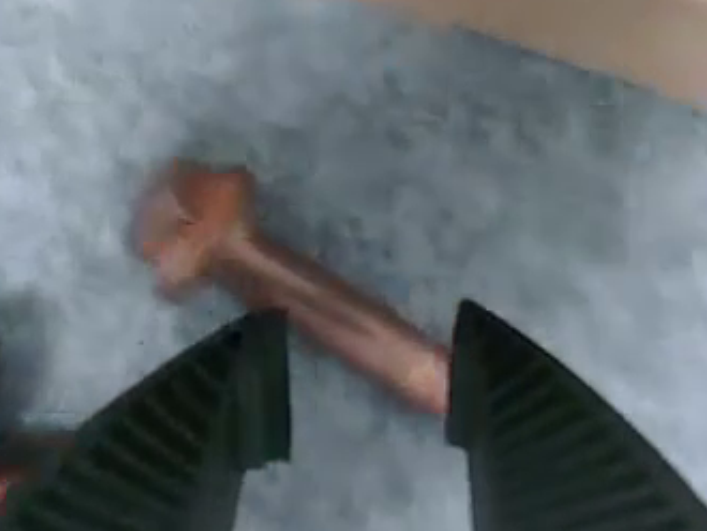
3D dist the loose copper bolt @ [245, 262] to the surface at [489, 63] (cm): 5
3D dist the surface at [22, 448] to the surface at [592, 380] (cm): 9
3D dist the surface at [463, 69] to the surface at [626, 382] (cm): 6
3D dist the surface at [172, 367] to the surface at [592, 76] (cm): 8
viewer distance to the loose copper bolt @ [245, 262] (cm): 13
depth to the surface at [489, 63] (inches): 6
